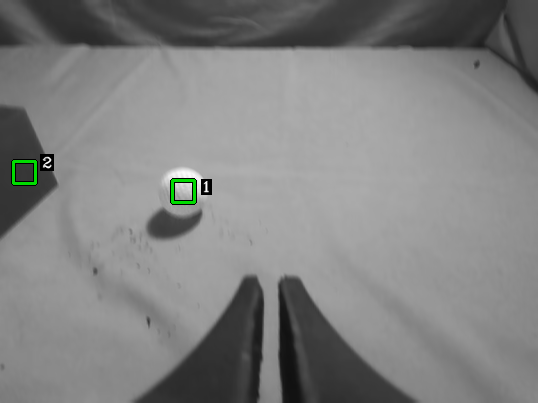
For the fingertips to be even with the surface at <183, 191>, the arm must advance 8 in.
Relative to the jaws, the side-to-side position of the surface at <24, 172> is 8 in to the left.
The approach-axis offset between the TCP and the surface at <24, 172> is 9 in.
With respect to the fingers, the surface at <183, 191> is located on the left.
